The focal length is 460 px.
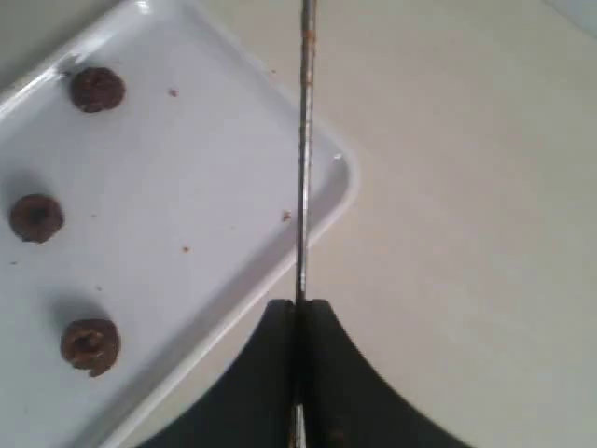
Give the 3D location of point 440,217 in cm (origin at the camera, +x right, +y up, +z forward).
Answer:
(8.5, -0.6, 27.5)

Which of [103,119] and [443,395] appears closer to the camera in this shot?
[443,395]

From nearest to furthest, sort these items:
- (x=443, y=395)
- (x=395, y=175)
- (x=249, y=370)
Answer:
1. (x=249, y=370)
2. (x=443, y=395)
3. (x=395, y=175)

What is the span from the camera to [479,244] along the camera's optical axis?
272 millimetres

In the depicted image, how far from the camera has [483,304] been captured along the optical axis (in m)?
0.265

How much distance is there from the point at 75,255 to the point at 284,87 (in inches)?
6.18

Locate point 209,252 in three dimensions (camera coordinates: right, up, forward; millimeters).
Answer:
(-51, -27, 266)

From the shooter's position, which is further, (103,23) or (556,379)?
(103,23)

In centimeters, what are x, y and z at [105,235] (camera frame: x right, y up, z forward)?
(-11.0, -1.7, 26.6)

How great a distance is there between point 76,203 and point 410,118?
20.7cm

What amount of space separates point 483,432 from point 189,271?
0.601 feet

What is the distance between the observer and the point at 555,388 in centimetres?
25.6

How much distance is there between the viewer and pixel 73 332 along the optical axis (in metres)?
0.237

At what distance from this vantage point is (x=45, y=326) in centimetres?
25.4

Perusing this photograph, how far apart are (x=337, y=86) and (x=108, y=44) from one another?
0.145 meters

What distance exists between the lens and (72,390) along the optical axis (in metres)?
0.248

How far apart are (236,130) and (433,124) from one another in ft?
0.401

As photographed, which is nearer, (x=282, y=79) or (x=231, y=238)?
(x=231, y=238)

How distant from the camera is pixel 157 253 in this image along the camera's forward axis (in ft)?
0.870

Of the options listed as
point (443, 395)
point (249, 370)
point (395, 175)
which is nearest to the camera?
point (249, 370)

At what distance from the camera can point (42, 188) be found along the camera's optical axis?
0.888 feet

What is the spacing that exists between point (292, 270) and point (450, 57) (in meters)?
0.169

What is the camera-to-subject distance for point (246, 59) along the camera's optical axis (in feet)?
0.946
